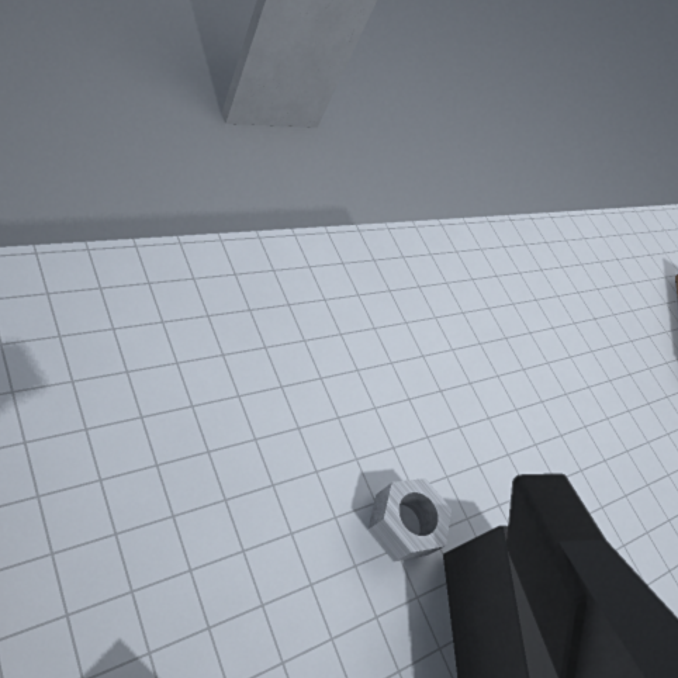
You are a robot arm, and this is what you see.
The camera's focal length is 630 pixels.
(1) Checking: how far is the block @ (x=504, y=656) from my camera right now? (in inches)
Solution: approximately 9.5 in
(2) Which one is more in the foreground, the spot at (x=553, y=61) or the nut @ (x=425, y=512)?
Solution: the nut @ (x=425, y=512)
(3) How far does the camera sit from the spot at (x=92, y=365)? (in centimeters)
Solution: approximately 27.8 cm
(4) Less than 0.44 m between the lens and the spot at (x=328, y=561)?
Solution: yes
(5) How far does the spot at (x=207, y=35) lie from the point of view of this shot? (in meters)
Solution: approximately 1.708 m
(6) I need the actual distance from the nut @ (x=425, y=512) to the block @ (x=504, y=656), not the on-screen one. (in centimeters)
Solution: approximately 7.2 cm
